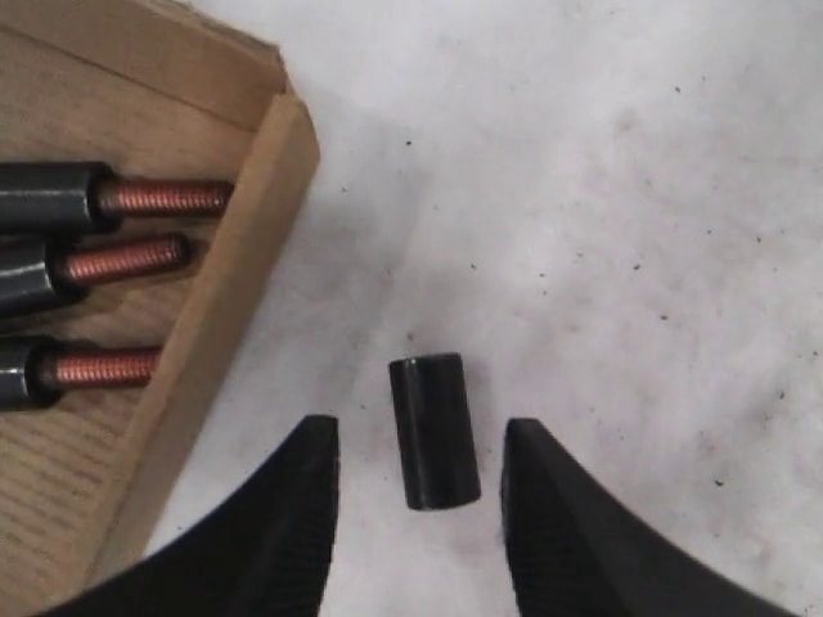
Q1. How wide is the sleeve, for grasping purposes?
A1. 17mm

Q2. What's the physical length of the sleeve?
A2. 34mm

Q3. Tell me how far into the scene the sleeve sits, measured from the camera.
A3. 145mm

